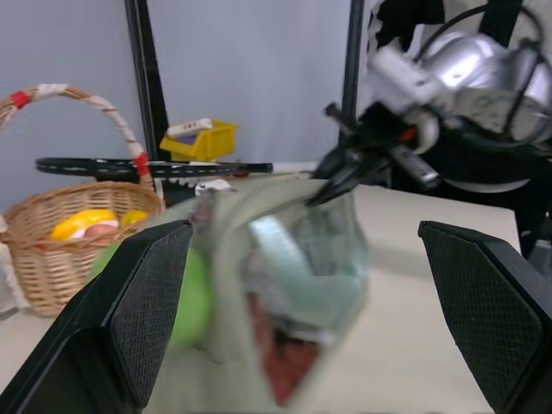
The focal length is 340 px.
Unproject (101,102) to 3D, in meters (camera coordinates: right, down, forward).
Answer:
(-0.217, -0.135, 0.422)

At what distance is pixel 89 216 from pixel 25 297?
14.4 centimetres

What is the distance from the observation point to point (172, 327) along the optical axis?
8.6 centimetres

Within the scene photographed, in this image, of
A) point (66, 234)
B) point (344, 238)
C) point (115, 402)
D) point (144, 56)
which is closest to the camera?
point (115, 402)

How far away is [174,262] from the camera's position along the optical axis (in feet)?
0.29

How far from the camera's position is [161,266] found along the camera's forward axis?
3.14 inches

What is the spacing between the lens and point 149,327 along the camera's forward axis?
0.07 m

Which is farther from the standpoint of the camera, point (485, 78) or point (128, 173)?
point (128, 173)

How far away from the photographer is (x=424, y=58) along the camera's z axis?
0.30 metres

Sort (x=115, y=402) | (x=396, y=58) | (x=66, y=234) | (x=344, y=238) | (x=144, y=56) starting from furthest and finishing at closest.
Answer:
(x=144, y=56)
(x=66, y=234)
(x=344, y=238)
(x=396, y=58)
(x=115, y=402)

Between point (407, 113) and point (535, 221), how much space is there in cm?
79.1

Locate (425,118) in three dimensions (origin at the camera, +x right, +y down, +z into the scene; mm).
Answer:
(120, -73, 269)

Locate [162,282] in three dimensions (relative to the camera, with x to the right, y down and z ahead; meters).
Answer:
(-0.026, 0.017, 0.080)

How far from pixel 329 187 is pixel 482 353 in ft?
0.74

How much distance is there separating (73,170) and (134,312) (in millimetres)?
526

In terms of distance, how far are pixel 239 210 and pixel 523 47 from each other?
0.902ft

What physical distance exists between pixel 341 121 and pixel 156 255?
0.27 meters

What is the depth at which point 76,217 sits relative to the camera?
490 mm

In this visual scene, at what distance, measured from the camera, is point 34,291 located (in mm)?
382

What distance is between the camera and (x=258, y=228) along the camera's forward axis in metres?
0.22

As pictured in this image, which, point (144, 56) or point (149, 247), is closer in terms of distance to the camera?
point (149, 247)

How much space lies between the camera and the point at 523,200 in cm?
81.0
